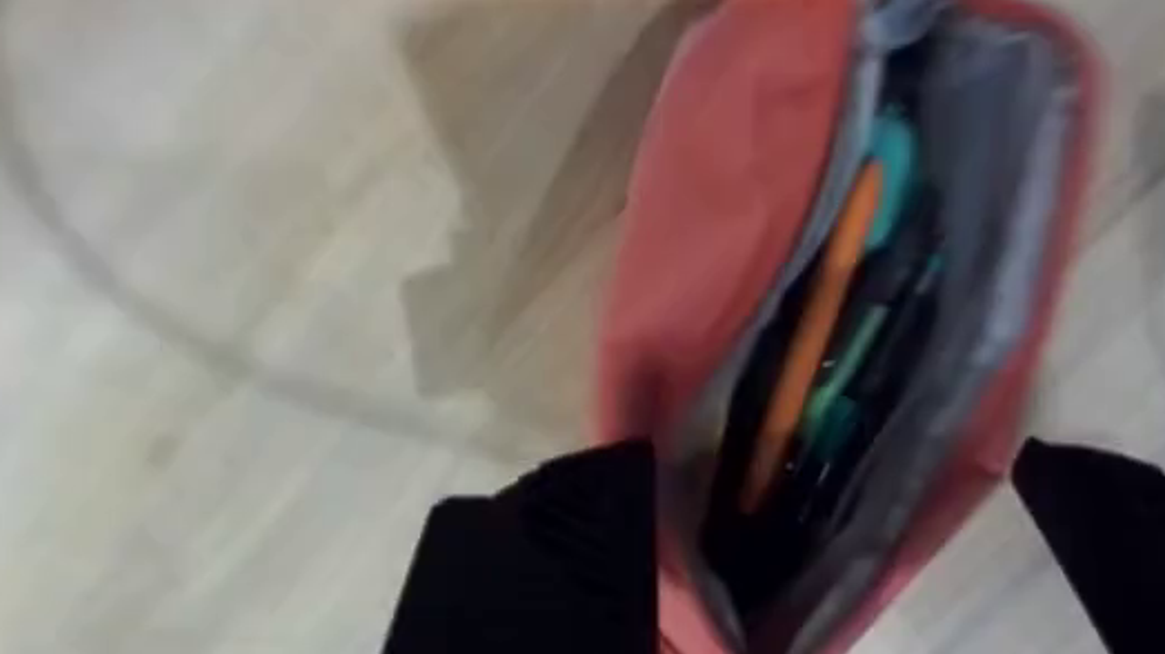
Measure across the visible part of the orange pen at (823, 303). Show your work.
Physical span ≈ 11.1 cm
Edge pixels: (746, 512), (877, 162)
Apparent span = √((877 - 746)² + (512 - 162)²) = 374 px
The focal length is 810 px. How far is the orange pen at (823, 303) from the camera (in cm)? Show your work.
Distance = focal length · physical span / apparent span = 810 · 11.1 / 374 = 24.0 cm
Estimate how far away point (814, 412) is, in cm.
24.5
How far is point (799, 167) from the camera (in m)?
0.181
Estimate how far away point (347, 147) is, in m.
0.228
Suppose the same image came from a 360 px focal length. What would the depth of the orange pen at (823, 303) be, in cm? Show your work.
Distance = focal length · physical span / apparent span = 360 · 11.1 / 374 = 10.7 cm
